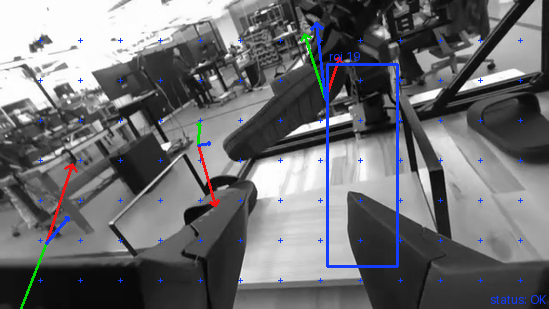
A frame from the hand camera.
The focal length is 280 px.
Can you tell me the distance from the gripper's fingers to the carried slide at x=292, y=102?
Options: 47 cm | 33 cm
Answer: 33 cm
